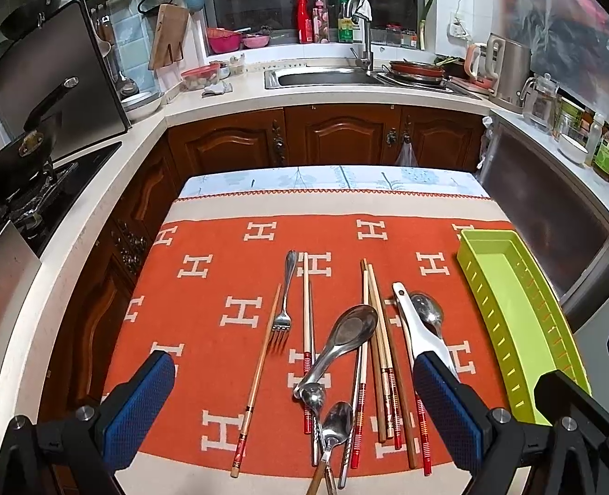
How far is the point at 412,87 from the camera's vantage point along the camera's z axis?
0.837 meters

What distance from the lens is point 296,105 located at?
749 mm

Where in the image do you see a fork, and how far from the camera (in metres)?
[285,302], 0.349 metres

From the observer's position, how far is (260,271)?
0.388m

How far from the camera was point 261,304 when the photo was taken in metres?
0.349

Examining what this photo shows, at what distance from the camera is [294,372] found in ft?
0.931

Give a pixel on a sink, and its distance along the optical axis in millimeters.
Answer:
(329, 76), 961 millimeters

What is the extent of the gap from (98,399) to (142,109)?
0.785m

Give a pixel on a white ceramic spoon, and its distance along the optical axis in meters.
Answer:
(419, 329), 0.304 meters

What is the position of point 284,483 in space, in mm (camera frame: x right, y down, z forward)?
(-16, 220, 197)

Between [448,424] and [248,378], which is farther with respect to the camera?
[248,378]

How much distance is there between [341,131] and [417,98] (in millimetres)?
276

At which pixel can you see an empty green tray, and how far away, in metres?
(517, 324), 0.304 metres

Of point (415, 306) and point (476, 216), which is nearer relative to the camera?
point (415, 306)

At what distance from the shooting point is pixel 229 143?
806mm

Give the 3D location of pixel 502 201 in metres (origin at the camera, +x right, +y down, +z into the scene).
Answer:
(0.707, -0.178, 0.821)

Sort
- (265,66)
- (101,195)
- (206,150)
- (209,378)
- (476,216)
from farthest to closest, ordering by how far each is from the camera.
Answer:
(265,66), (206,150), (476,216), (101,195), (209,378)

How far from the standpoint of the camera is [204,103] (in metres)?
0.736

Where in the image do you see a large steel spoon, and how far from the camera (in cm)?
(345, 337), 29.9 cm

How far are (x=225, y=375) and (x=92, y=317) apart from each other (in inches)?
10.73

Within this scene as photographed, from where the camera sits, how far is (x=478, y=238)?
1.246 feet

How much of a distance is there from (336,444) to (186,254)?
1.128 feet
